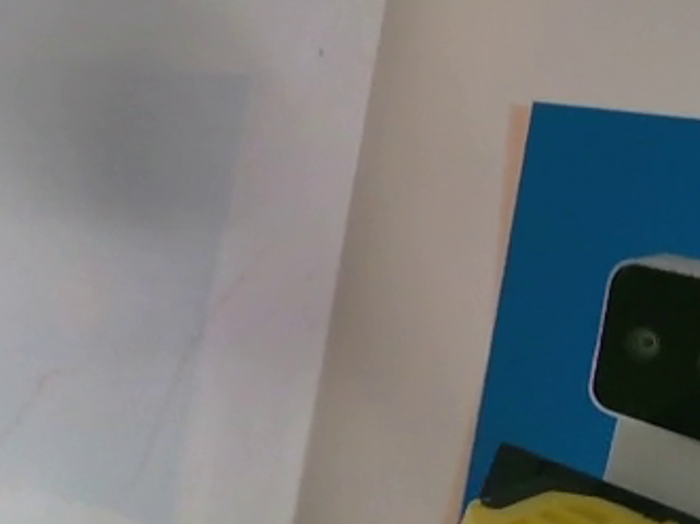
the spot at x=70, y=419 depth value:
11.3in
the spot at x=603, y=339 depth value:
8.9in
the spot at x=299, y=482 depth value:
26.1in
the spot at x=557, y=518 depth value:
7.5in
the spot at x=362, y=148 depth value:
28.5in
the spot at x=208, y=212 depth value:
15.1in
